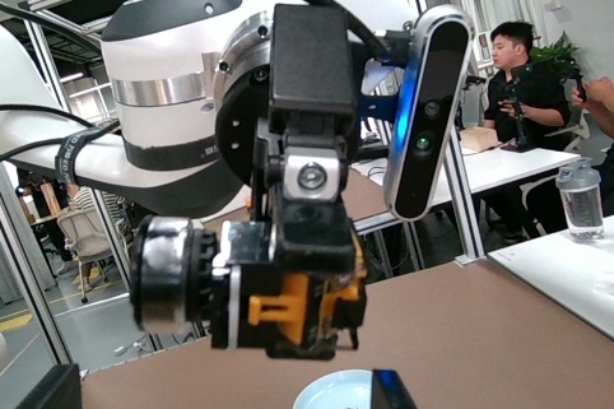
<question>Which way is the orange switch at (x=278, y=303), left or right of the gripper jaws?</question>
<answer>right</answer>
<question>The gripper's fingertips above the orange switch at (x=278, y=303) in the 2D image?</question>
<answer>no</answer>
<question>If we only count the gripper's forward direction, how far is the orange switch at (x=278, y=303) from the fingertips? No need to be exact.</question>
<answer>roughly 0.02 m</answer>
